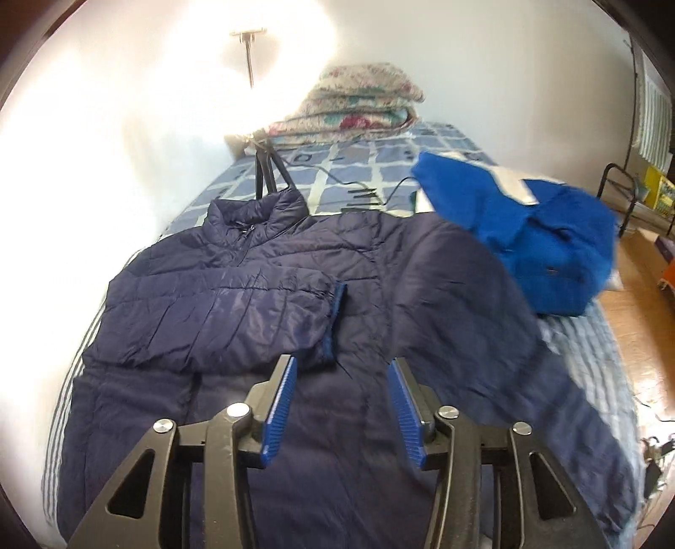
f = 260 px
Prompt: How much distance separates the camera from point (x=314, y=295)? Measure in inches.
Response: It's roughly 12.6 inches from the lens.

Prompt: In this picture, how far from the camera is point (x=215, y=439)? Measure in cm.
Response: Its depth is about 6.0 centimetres.

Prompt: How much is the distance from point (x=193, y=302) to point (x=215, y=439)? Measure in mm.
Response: Approximately 336 millimetres.

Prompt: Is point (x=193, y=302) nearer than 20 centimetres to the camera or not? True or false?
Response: False.

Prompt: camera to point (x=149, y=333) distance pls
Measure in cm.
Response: Approximately 31.9 centimetres.

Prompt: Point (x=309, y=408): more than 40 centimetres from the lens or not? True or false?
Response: False.

